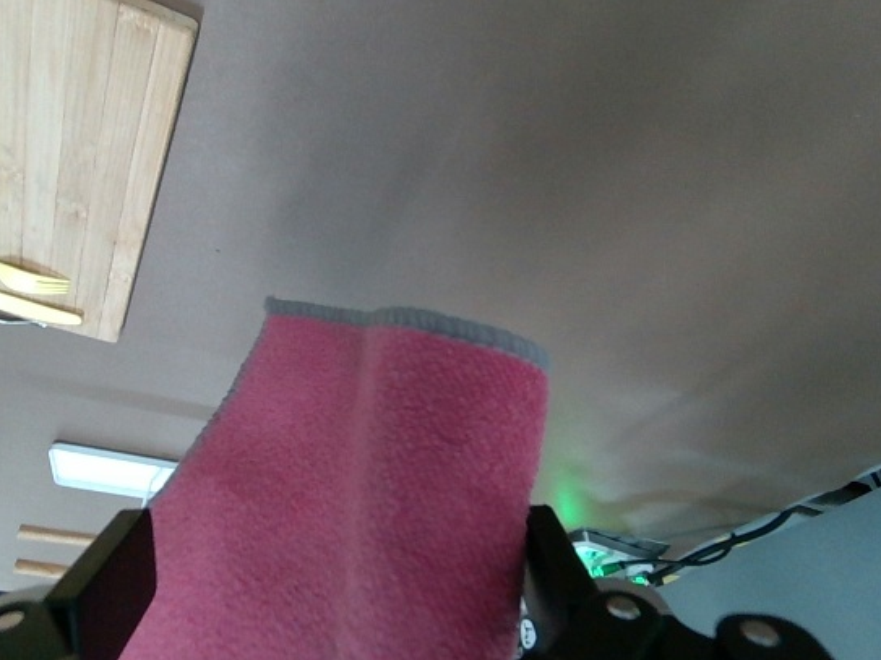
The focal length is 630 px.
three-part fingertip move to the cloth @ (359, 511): 0.006 m right / 0.009 m up / 0.017 m back
